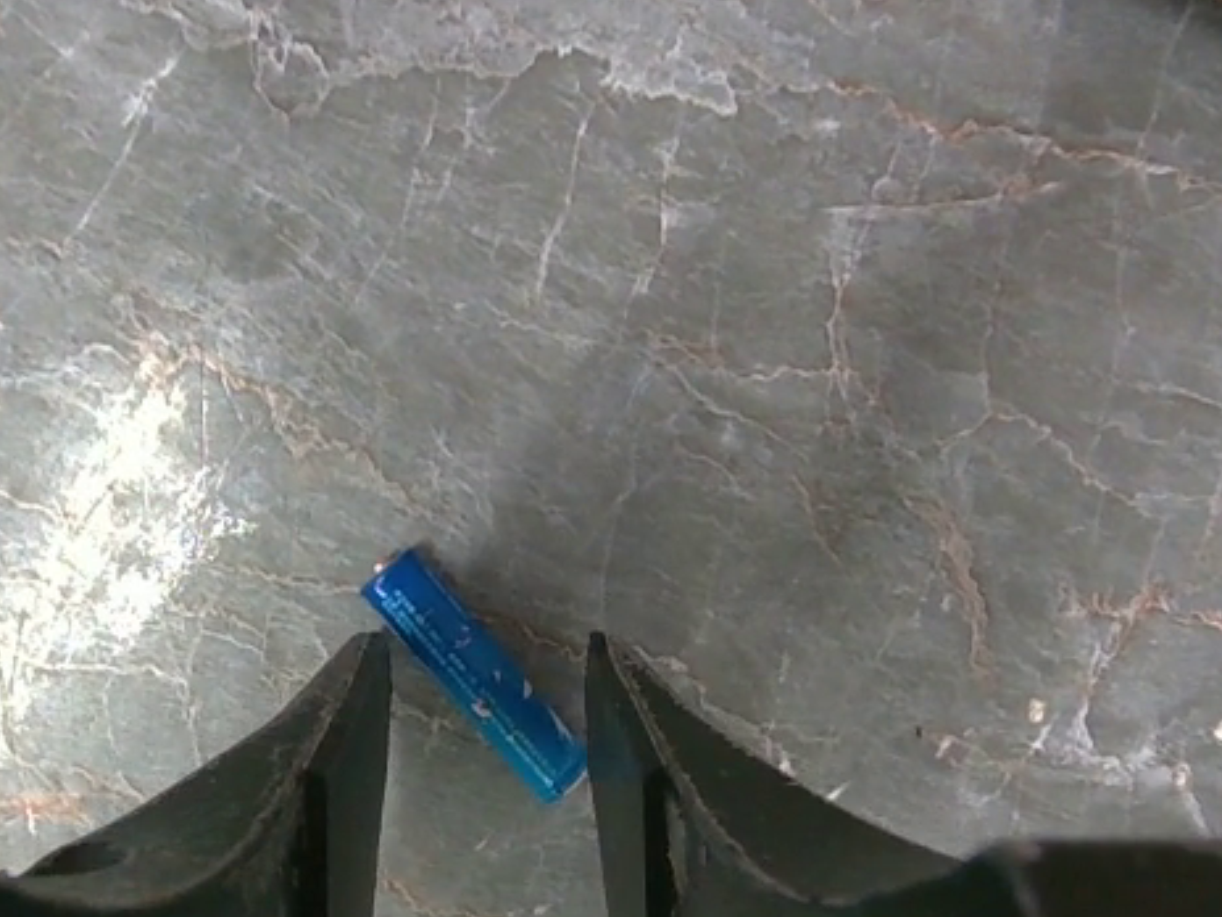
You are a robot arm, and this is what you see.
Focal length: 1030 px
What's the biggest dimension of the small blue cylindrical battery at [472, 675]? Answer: about 0.042m
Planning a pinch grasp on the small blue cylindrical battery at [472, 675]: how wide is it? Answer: about 0.010m
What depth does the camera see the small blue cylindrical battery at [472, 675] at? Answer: about 0.149m
